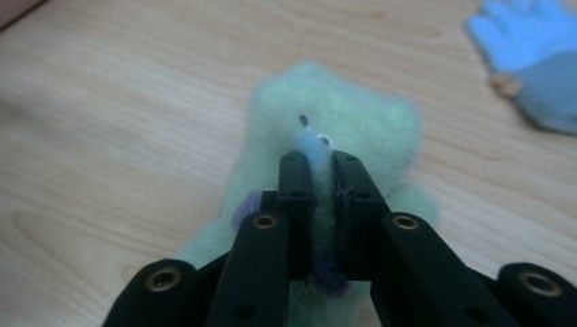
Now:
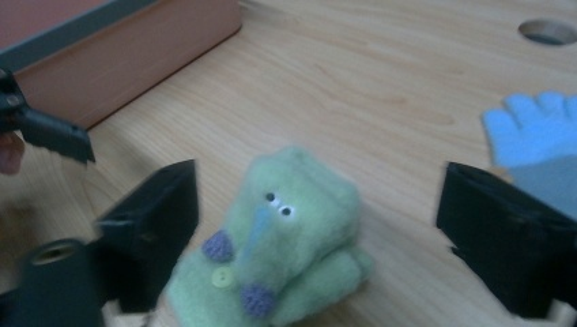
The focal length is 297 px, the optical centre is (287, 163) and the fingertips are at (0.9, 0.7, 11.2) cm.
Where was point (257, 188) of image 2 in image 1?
[286, 111]
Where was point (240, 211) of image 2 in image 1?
[266, 157]
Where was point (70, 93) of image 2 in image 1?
out of view
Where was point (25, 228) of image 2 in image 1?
out of view
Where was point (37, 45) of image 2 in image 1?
out of view
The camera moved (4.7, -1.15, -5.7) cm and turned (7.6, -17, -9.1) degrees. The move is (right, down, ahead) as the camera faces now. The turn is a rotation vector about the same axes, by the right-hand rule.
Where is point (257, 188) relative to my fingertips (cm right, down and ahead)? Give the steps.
Same point in image 1: (286, 111)
Lens distortion: small
Without the rotation = (286, 111) rotated by (-7.6, 17, 9.1) degrees = (381, 157)
Parallax in x = 381 - 257 = 124 px
Pixels from centre = 381 - 287 = 94 px
Depth = (focal length * move right - pixels from centre * move ahead) / parallax = (297 * 4.7 - 94 * (-5.7)) / 124 = (1395.9 - (-535.8)) / 124 = 1931.7 / 124 = 15.6 cm
Right of the camera = (x - centre x) * depth / focal length = (257 - 287) * 15.6 / 297 = -1.6 cm
Down from the camera = (y - centre y) * depth / focal length = (188 - 163) * 15.6 / 297 = 1.3 cm
Offset = (right, down, depth) - fingertips = (-1.6, 1.3, 15.6) - (0.9, 0.7, 11.2) = (-2.5, 0.6, 4.4) cm
Between the fingers? no
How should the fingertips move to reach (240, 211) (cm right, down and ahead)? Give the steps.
Same point in image 1: (266, 157)
Lens distortion: small
Without the rotation = (266, 157) rotated by (-7.6, 17, 9.1) degrees = (353, 201)
Parallax in x = 353 - 240 = 113 px
Pixels from centre = 353 - 287 = 66 px
Depth = (focal length * move right - pixels from centre * move ahead) / parallax = (297 * 4.7 - 66 * (-5.7)) / 113 = (1395.9 - (-376.2)) / 113 = 1772.1 / 113 = 15.7 cm
Right of the camera = (x - centre x) * depth / focal length = (240 - 287) * 15.7 / 297 = -2.5 cm
Down from the camera = (y - centre y) * depth / focal length = (211 - 163) * 15.7 / 297 = 2.5 cm
Offset = (right, down, depth) - fingertips = (-2.5, 2.5, 15.7) - (0.9, 0.7, 11.2) = (-3.4, 1.8, 4.5) cm
Between the fingers? no
